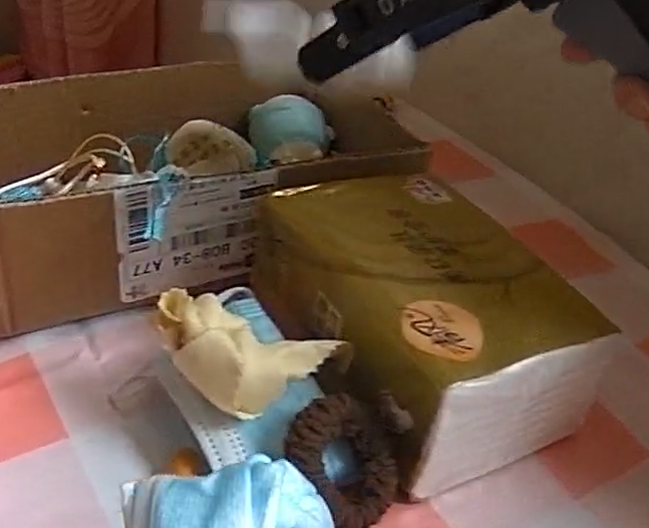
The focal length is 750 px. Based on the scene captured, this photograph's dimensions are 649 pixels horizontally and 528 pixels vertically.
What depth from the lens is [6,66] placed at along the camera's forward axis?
1.06 m

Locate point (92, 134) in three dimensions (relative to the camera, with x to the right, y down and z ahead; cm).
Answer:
(-13.1, -7.8, 41.6)

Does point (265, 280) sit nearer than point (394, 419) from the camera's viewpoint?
No

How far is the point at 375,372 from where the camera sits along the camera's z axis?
26.8 centimetres

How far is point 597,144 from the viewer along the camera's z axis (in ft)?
1.56

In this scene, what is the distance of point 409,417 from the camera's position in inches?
10.03

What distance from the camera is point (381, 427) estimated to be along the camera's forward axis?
0.890 ft

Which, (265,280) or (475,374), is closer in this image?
(475,374)

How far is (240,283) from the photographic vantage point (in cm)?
36.0

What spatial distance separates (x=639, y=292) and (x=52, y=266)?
32.6cm

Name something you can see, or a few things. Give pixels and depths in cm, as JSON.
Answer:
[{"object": "gold tissue pack", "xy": [425, 313], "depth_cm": 26.5}, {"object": "open brown cardboard box", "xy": [44, 243], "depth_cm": 29.0}]

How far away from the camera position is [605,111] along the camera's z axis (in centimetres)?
46.5

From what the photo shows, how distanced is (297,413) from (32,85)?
24.7cm

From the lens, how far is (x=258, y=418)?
0.26 metres

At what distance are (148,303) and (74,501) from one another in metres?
0.12

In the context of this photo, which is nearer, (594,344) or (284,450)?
(284,450)

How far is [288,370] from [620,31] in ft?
0.55

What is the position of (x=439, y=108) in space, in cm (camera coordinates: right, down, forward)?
(9.4, -12.6, 59.0)
